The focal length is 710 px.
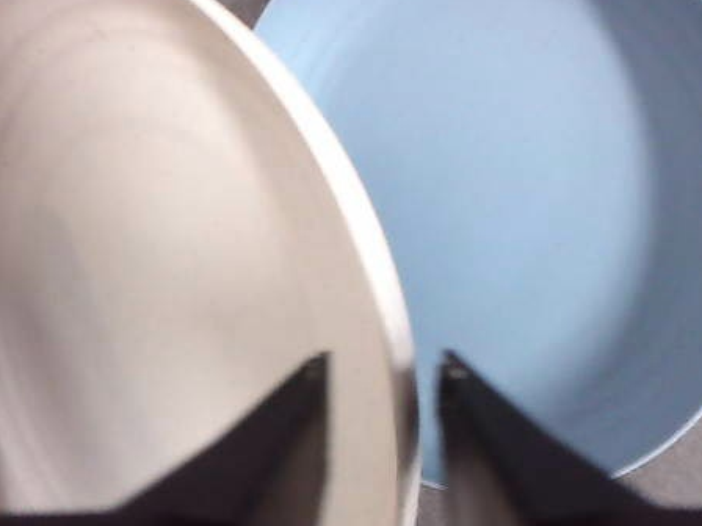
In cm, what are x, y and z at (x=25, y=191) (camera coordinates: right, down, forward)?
(-10.2, -2.3, 23.0)

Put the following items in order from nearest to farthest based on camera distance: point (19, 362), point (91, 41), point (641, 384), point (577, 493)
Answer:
point (577, 493), point (91, 41), point (641, 384), point (19, 362)

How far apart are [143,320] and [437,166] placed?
11.9 centimetres

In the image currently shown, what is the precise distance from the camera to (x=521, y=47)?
0.786ft

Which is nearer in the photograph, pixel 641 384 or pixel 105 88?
pixel 105 88

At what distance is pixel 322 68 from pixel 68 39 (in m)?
0.106

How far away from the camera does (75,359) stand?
23.4cm

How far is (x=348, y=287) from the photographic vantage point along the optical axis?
0.145 m

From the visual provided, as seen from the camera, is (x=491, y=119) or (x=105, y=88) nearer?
(x=105, y=88)

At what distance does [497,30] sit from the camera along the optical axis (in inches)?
9.55

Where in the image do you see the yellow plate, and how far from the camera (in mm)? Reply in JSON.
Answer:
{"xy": [108, 246], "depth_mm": 215}

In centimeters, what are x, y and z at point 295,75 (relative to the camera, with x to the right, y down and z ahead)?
(-2.2, -7.4, 27.9)

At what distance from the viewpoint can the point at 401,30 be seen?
0.853 ft

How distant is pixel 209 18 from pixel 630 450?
0.171 m

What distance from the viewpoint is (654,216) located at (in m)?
0.221

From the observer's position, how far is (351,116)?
0.280 m

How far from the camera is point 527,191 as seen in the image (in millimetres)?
247

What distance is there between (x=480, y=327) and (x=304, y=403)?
0.163 m
